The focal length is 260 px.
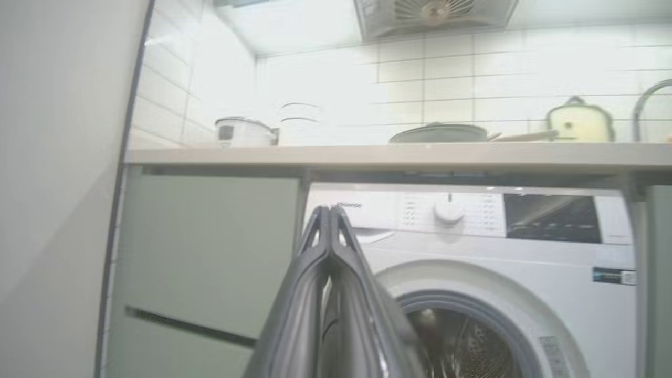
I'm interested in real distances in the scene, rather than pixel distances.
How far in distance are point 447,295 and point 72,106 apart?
0.99 metres

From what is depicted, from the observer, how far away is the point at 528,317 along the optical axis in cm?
43.4

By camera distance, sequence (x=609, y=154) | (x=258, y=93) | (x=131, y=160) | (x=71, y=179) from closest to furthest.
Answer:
(x=609, y=154), (x=71, y=179), (x=131, y=160), (x=258, y=93)

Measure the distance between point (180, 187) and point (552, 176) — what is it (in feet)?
2.87

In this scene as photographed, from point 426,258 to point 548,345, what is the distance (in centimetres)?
25.9

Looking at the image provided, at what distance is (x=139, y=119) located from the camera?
79.5 centimetres

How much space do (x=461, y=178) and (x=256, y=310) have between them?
21.45 inches

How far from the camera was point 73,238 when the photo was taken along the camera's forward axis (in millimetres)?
656

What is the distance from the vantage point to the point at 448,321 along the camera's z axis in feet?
1.61

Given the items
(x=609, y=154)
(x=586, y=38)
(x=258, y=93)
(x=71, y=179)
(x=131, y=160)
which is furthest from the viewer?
(x=258, y=93)

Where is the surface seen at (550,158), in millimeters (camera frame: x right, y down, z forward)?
(389, -74, 457)

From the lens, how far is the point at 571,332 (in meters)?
0.42

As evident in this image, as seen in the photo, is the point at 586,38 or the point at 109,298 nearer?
the point at 109,298

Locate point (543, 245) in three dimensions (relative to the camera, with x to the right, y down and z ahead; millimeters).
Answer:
(370, 83, 450)

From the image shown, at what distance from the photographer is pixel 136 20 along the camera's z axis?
2.454 ft

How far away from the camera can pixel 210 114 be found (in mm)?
1063

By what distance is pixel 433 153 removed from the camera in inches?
19.90

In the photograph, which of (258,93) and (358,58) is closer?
(358,58)

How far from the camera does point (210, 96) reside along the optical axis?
1.06 meters

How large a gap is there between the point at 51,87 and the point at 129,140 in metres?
0.21

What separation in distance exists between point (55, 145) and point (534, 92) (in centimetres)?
142.2

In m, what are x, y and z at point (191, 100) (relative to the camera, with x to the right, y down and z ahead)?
(-0.552, -0.380, 0.975)

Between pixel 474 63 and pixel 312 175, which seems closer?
pixel 312 175
